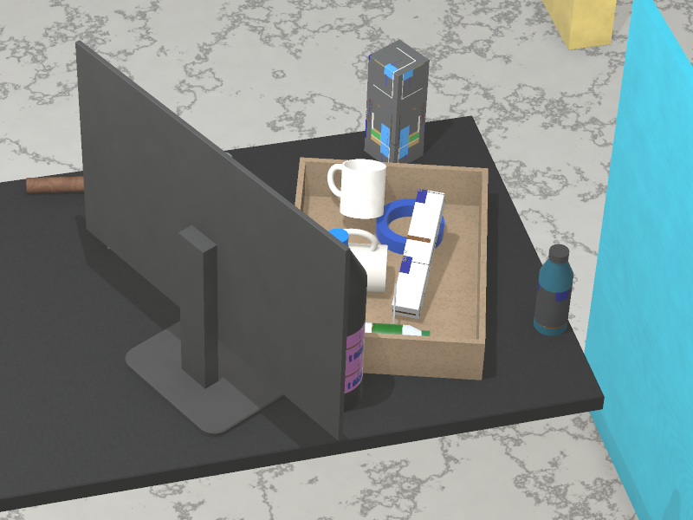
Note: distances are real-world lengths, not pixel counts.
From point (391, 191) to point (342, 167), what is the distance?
0.123 meters

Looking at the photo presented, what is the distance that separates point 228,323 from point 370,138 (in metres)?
0.603

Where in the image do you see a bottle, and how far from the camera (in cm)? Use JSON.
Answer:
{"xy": [553, 292], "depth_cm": 347.8}

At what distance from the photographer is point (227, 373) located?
3.444m

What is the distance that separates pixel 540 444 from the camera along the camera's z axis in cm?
437.5

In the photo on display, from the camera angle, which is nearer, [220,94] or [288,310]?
[288,310]

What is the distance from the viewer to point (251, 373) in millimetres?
3445

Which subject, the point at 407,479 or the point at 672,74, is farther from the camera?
the point at 407,479

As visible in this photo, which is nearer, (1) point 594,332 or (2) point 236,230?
(2) point 236,230

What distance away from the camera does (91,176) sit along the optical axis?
11.334 ft

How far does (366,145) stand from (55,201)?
1.704 ft

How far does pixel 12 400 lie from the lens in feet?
11.168

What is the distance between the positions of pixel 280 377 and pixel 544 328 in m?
0.468

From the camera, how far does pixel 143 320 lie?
3537 millimetres

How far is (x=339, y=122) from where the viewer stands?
5.063m

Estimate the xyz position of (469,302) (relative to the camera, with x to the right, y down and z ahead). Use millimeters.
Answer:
(190, 66, 3583)

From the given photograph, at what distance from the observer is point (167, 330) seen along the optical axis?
3.508 m

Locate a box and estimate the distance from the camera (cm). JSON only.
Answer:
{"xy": [418, 253], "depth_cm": 355.3}

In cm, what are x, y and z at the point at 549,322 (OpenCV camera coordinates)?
(30.7, 9.5, 352.0)
